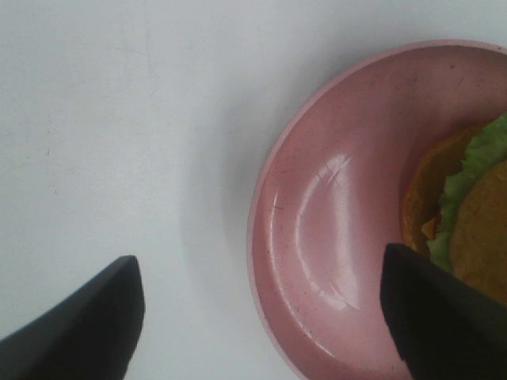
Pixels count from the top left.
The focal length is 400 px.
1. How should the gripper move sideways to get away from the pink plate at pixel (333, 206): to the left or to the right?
Left
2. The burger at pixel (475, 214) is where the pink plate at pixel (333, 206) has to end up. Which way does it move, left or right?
Right
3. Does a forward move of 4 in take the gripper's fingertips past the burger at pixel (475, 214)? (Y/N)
Y
